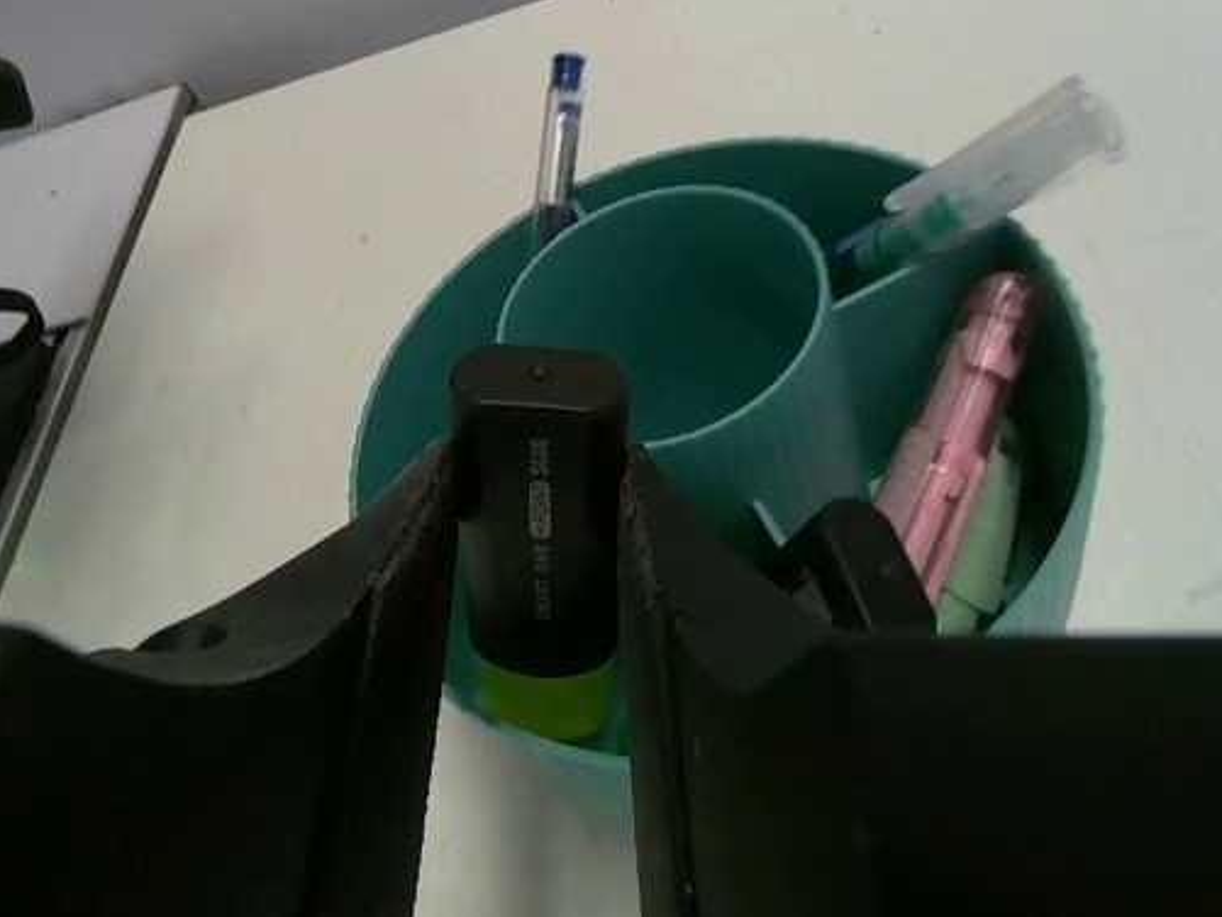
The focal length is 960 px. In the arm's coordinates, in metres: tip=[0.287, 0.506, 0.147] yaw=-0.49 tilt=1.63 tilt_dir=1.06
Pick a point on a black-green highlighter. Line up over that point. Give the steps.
Black-green highlighter: pixel (537, 408)
Where the gripper would land: (538, 467)
Offset right in the picture ≈ 0.007 m
Offset up in the picture ≈ -0.007 m (measured in the arm's xy plane; from this camera angle, the point appears above the landing spot)
Picture right, in the arm's axes = (cos(yaw), sin(yaw)) = (cos(-0.49), sin(-0.49)) = (0.882, -0.471)
Picture up, in the arm's axes = (-sin(yaw), cos(yaw)) = (0.471, 0.882)
Move = offset right · picture right + offset up · picture up = 0.007 · (0.882, -0.471) + (-0.007) · (0.471, 0.882) = (0.003, -0.009) m
Target = tip + move = (0.287, 0.506) + (0.003, -0.009) = (0.290, 0.497) m
Distance to move = √(0.003² + (-0.009)²) = 0.009 m
Lined up already (within 0.02 m)? 0.009 < 0.02, so yes
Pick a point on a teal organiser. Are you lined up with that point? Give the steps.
Teal organiser: pixel (884, 335)
Where the gripper would land: (538, 467)
Offset right in the picture ≈ 0.060 m
Offset up in the picture ≈ 0.053 m
Picture right, in the arm's axes = (cos(yaw), sin(yaw)) = (cos(-0.49), sin(-0.49)) = (0.882, -0.471)
Picture up, in the arm's axes = (-sin(yaw), cos(yaw)) = (0.471, 0.882)
Move = offset right · picture right + offset up · picture up = 0.060 · (0.882, -0.471) + 0.053 · (0.471, 0.882) = (0.078, 0.018) m
Target = tip + move = (0.287, 0.506) + (0.078, 0.018) = (0.365, 0.524) m
Distance to move = √(0.078² + 0.018²) = 0.080 m
Lined up (within 0.02 m)? 0.080 ≥ 0.02, so no
